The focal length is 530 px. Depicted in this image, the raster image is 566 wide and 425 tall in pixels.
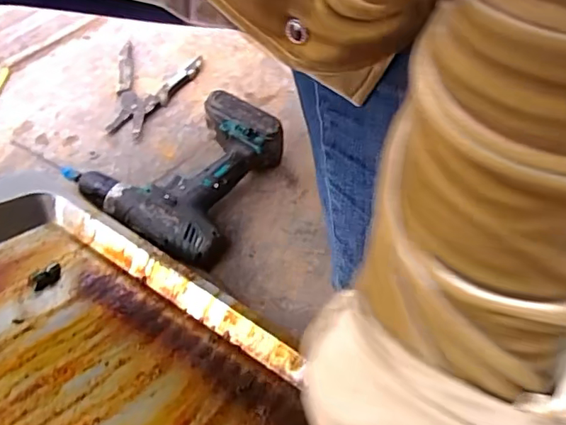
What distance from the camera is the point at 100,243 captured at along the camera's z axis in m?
0.54

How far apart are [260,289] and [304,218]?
0.10m

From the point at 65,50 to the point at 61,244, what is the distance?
1.247ft

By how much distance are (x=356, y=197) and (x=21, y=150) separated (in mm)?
500

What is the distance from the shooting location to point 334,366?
0.25 metres

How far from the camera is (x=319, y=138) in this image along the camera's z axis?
0.40m

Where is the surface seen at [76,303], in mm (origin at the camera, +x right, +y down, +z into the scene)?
(-189, 83, 478)

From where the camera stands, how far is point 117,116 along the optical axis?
2.370 ft

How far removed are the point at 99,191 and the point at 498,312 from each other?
1.696ft

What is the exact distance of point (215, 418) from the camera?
429mm

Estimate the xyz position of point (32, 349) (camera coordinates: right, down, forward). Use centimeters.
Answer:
(-20.3, 11.1, 42.1)

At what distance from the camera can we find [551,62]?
0.15 metres

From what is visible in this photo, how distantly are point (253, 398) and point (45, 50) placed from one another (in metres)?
0.61

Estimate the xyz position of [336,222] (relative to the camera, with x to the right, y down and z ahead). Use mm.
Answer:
(37, 7, 378)

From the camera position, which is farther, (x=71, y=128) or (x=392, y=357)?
(x=71, y=128)

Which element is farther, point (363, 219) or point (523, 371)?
point (363, 219)

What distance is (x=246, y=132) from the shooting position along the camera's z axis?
63.6 centimetres

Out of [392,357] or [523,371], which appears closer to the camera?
[523,371]

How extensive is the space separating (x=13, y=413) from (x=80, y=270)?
0.16m

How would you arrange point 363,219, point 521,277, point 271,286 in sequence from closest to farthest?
point 521,277, point 363,219, point 271,286

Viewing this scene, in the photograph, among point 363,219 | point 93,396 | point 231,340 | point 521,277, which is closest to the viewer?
point 521,277

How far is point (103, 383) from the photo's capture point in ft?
1.38

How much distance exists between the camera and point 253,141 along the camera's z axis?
2.081ft
